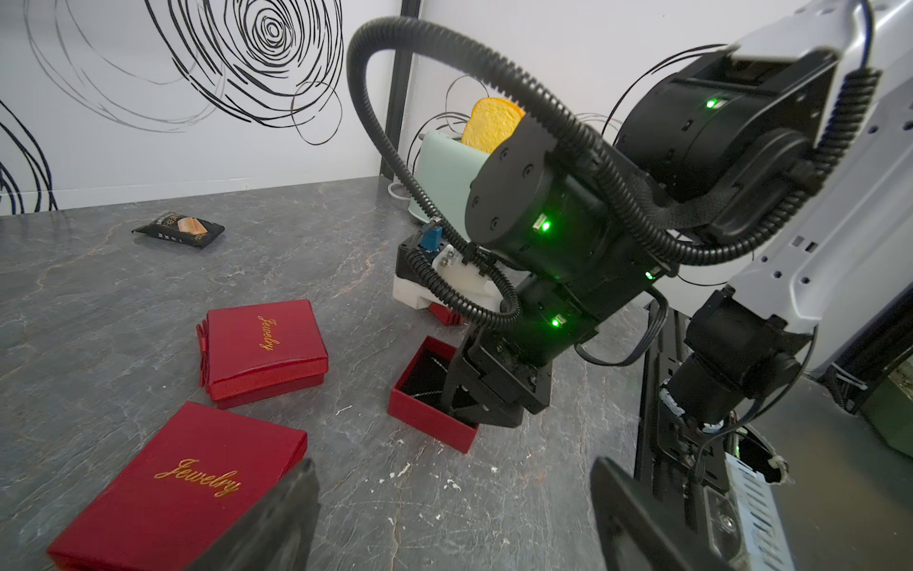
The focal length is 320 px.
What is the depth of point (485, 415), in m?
0.251
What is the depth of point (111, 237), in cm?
38.7
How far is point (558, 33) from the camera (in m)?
0.593
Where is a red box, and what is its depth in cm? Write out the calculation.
Position in the image: (261, 343)
Edge pixels: (248, 306), (270, 396)
Size in pixels = sqrt((270 - 248)^2 + (396 - 306)^2) = 93 px
True size ≈ 8.4 cm
Depth = focal length * true size / size in pixels = 320 * 8.4 / 93 = 28.9 cm
